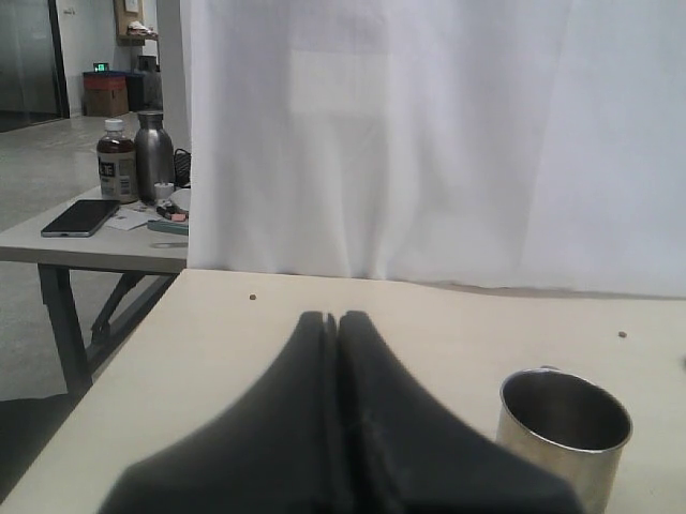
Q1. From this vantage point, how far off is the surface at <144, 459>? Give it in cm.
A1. 40.4 centimeters

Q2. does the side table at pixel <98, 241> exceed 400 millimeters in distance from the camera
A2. yep

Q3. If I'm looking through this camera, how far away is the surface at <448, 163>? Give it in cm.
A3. 65.3 centimeters

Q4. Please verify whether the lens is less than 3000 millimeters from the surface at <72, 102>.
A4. nope

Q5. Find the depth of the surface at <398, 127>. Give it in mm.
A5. 638 millimeters

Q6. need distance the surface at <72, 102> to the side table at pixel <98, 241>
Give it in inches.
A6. 172.6 inches

